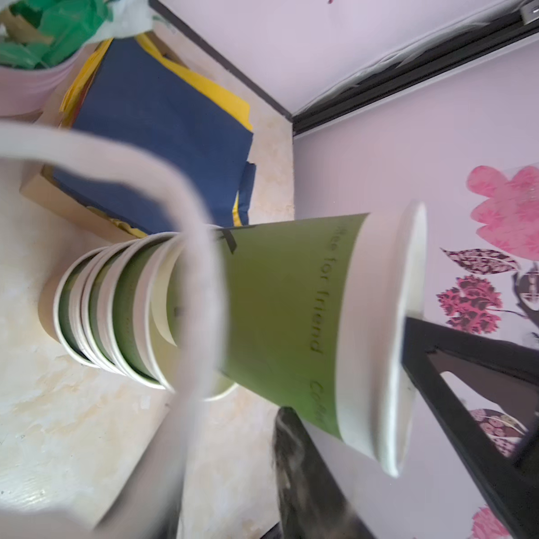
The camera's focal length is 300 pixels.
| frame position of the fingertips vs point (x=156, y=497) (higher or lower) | higher |
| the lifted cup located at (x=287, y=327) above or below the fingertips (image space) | above |
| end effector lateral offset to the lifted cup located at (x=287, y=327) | 2 centimetres right |
